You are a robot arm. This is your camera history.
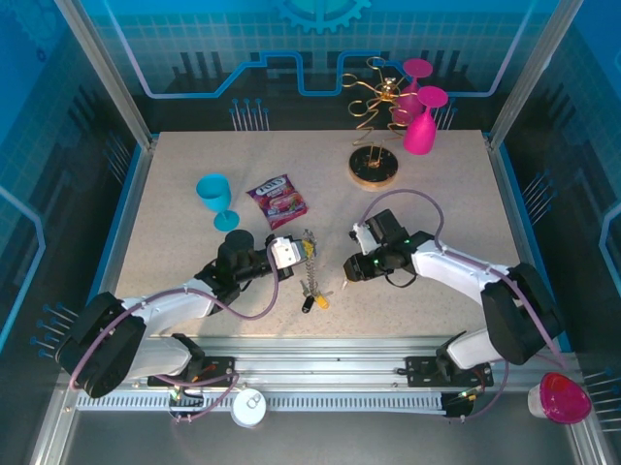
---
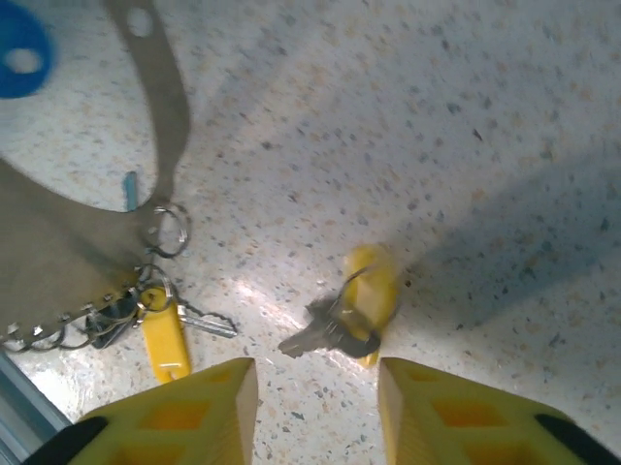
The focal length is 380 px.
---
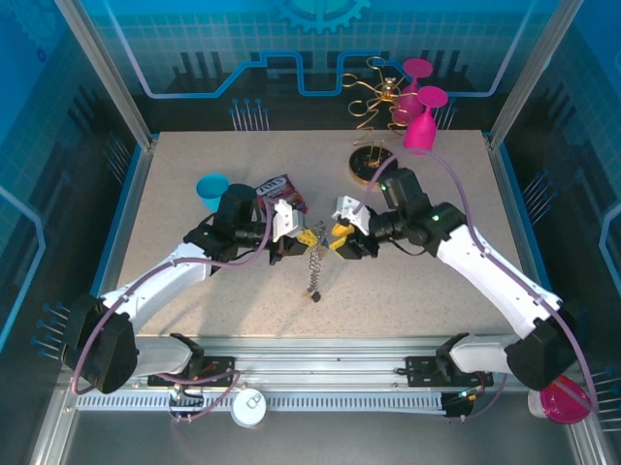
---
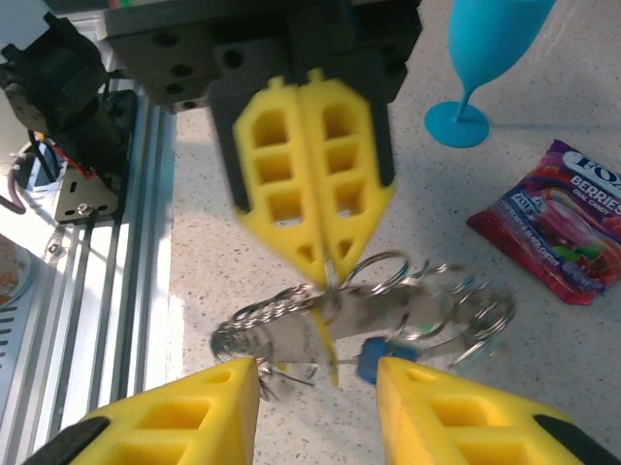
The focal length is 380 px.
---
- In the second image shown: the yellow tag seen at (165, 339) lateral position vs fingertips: left: 6.9 cm
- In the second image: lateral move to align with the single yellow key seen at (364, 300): right: 1.7 cm
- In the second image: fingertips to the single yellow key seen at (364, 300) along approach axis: 4.4 cm
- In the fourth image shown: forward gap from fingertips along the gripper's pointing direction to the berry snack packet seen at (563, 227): 24.5 cm
